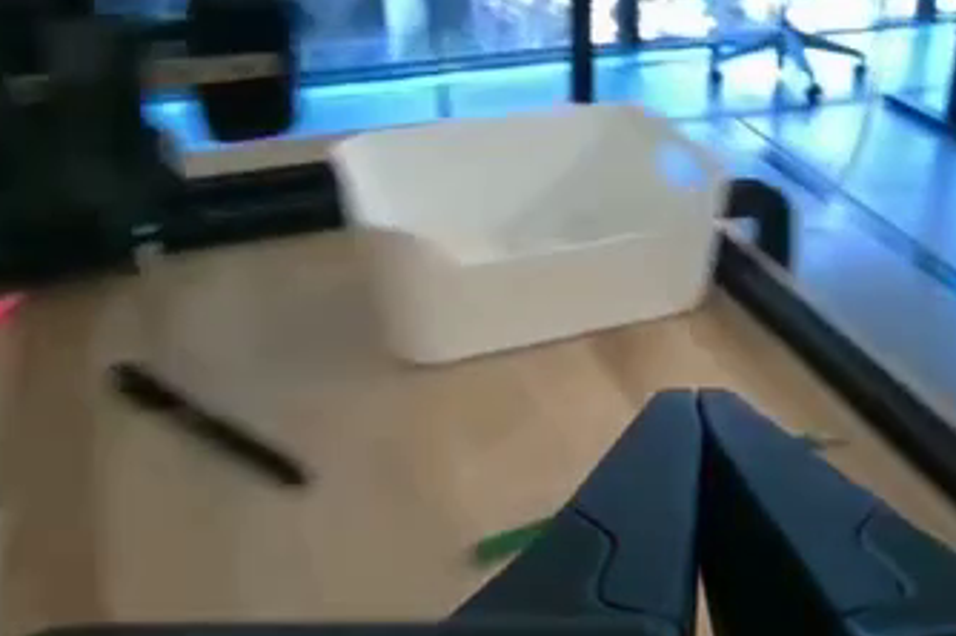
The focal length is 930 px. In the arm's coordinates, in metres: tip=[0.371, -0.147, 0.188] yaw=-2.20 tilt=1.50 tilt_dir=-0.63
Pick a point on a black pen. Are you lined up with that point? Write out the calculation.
Black pen: pixel (135, 382)
Spot straight below the gripper: below the image
Error right in the image ≈ -0.239 m
Error up in the image ≈ 0.290 m
Image right, in the arm's axes = (cos(yaw), sin(yaw)) = (cos(-2.20), sin(-2.20)) = (-0.589, -0.808)
Image up, in the arm's axes = (-sin(yaw), cos(yaw)) = (0.808, -0.589)
Move = error right × image right + error up × image up = -0.239 × (-0.589, -0.808) + 0.290 × (0.808, -0.589) = (0.375, 0.022) m
New position = tip + move = (0.371, -0.147) + (0.375, 0.022) = (0.746, -0.125) m
Length of the move = √(0.375² + 0.022²) = 0.376 m
Lined up (within 0.02 m)? 0.376 ≥ 0.02, so no
